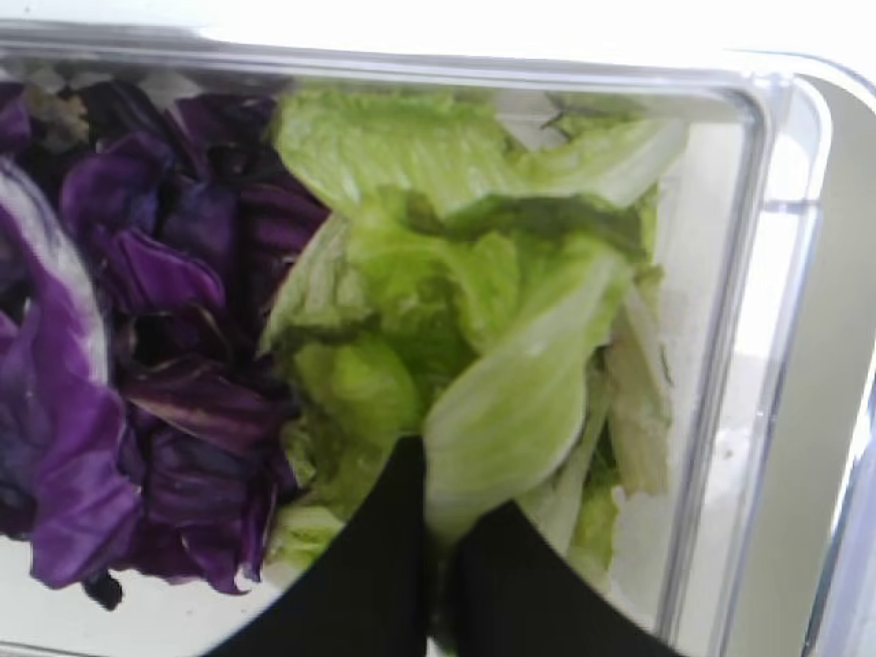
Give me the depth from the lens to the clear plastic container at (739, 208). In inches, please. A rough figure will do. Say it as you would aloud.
Four inches.
